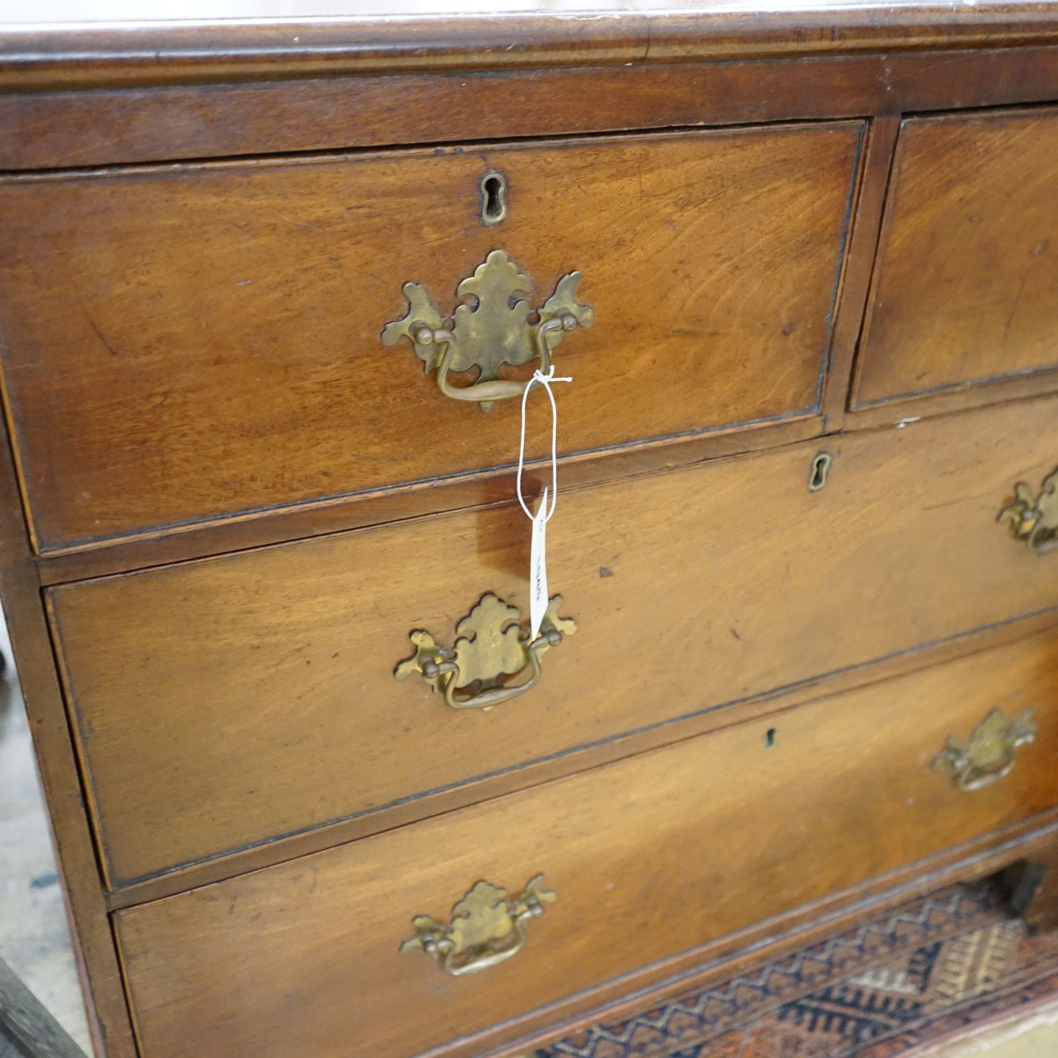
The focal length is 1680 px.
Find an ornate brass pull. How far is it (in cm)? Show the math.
Pixel: (489, 327)
Endpoints: (385, 345), (590, 307)
Size in pixels = √((590 - 385)² + (345 - 307)²) = 208 px
Real size ≈ 9.4 cm
Depth = focal length × real size / size in pixels = 1680 × 9.4 / 208 = 75.9 cm
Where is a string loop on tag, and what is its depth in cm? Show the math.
Pixel: (552, 443)
Endpoints: (535, 521), (550, 364)
Size in pixels = √((550 - 535)² + (521 - 364)²) = 158 px
Real size ≈ 7.4 cm
Depth = focal length × real size / size in pixels = 1680 × 7.4 / 158 = 78.7 cm
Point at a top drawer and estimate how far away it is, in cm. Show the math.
Pixel: (317, 268)
Endpoints: (0, 364), (838, 249)
Size in pixels = √((838 - 0)² + (364 - 249)²) = 846 px
Real size ≈ 37.2 cm
Depth = focal length × real size / size in pixels = 1680 × 37.2 / 846 = 73.9 cm
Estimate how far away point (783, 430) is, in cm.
88.0
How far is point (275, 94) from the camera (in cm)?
68.3
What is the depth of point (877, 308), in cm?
86.2
